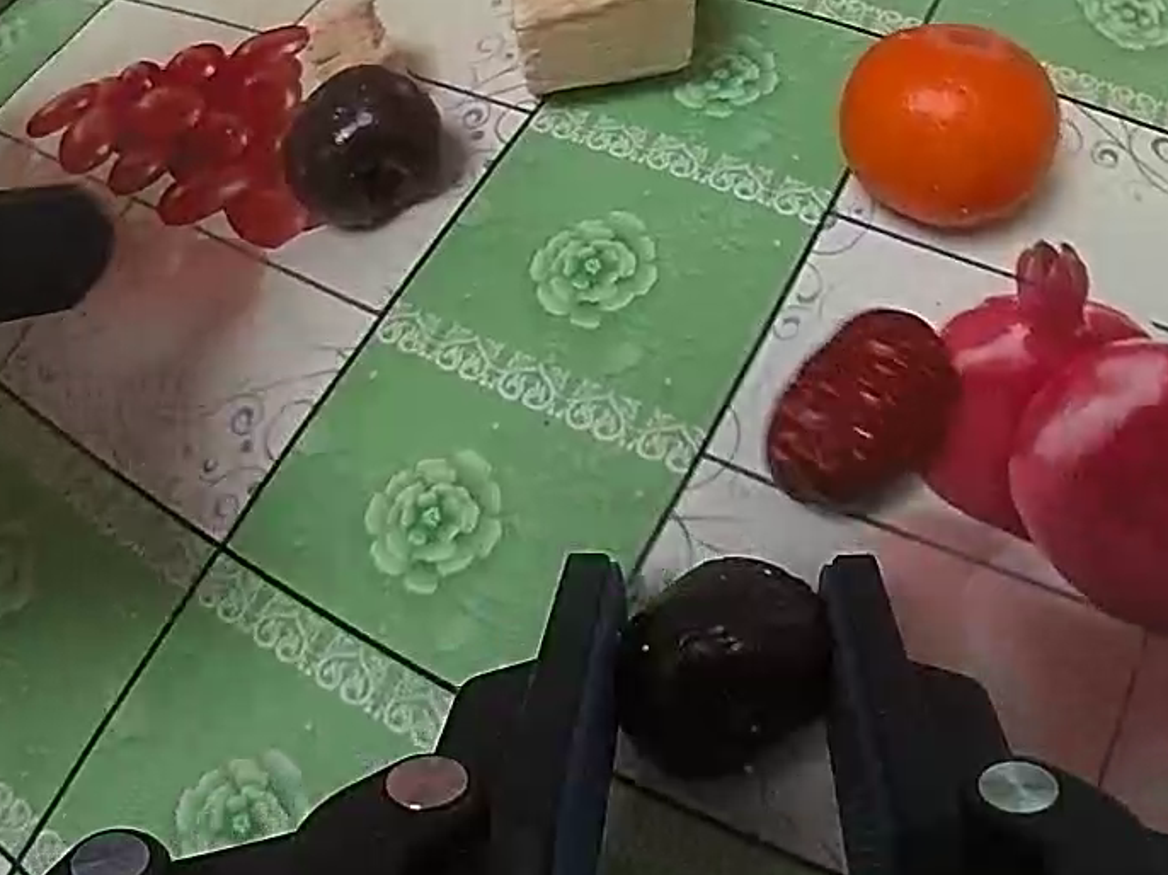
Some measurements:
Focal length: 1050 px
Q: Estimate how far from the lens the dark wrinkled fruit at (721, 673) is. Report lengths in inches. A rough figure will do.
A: The dark wrinkled fruit at (721, 673) sits about 4 inches away.
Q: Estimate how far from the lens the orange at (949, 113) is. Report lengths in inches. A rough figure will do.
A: The orange at (949, 113) sits about 6 inches away.
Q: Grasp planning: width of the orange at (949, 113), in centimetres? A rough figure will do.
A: Probably around 3 centimetres.
